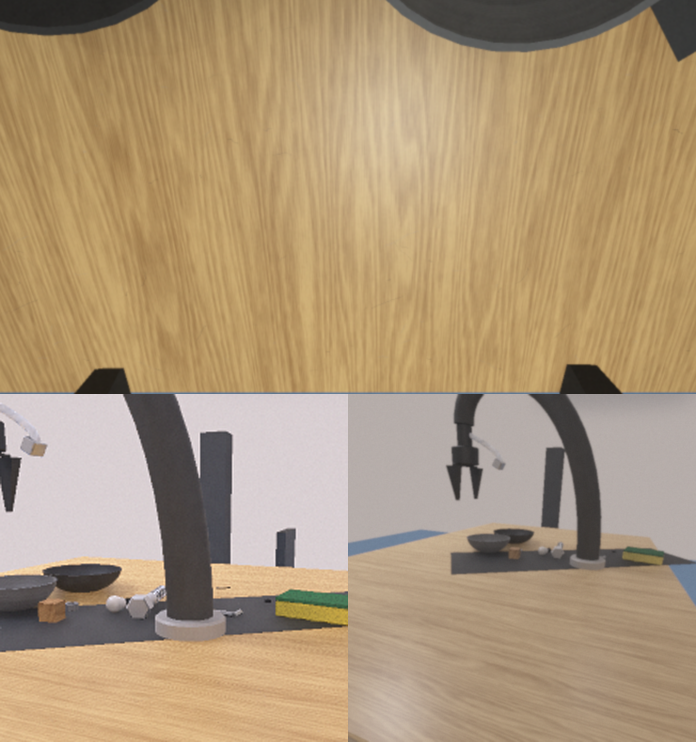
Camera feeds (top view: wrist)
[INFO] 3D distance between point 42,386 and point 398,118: 26.8 cm.
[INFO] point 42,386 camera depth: 34.8 cm.
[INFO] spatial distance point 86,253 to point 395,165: 16.4 cm.
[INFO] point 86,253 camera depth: 29.8 cm.
